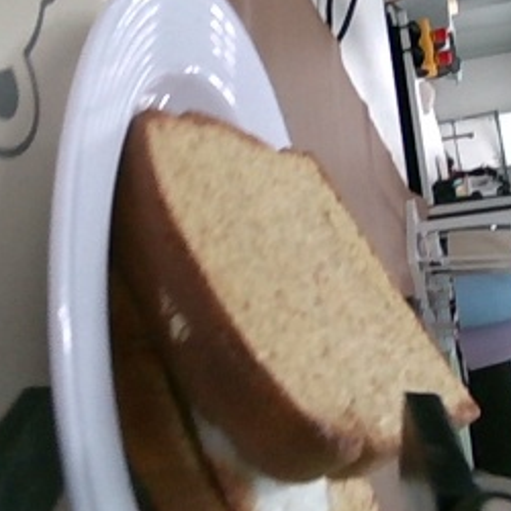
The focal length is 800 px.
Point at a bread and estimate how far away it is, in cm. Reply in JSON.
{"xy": [291, 342], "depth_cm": 19.4}
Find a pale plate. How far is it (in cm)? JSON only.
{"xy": [168, 45], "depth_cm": 23.4}
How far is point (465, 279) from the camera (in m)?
1.150
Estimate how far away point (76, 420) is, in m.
0.150
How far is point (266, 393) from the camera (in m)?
0.181
